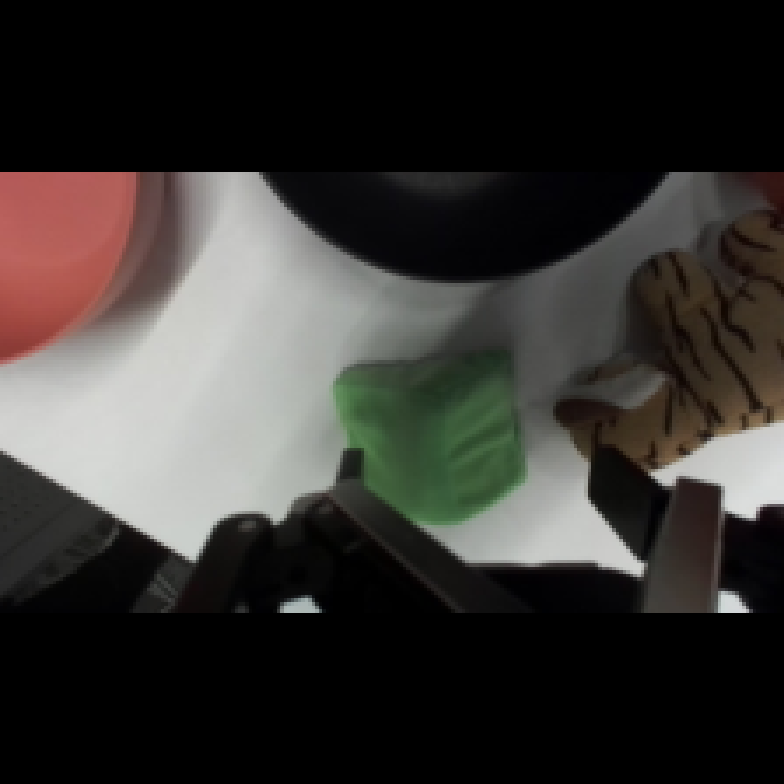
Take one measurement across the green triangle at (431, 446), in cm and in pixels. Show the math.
Actual span ≈ 8.1 cm
Edge pixels: (420, 359), (441, 522)
Span in pixels = √((441 − 420)² + (522 − 359)²) = 164 px
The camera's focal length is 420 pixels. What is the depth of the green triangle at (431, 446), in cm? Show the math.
Distance from the camera = focal length × actual span / span in pixels = 420 × 8.1 / 164 = 20.7 cm
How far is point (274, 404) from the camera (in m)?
0.237
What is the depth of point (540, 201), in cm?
19.3
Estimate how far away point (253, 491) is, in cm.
25.1
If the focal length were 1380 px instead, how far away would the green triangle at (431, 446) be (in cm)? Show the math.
Distance from the camera = focal length × actual span / span in pixels = 1380 × 8.1 / 164 = 68.2 cm
